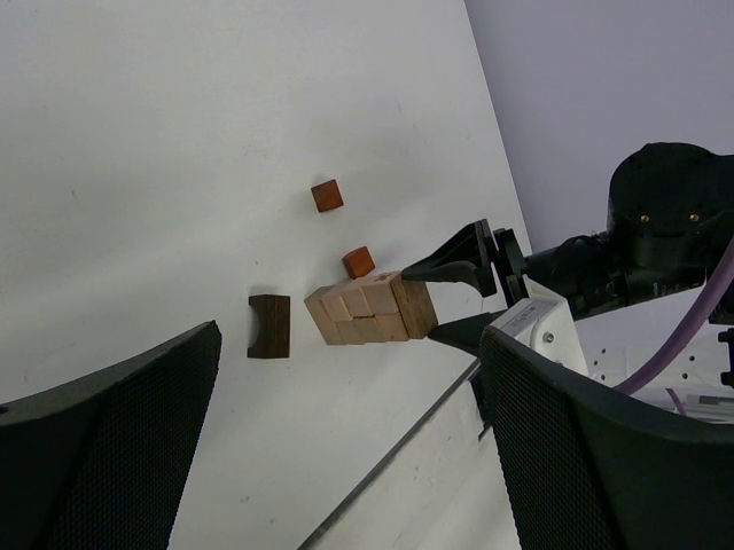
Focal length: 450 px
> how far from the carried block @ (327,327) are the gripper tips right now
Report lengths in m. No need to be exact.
0.34
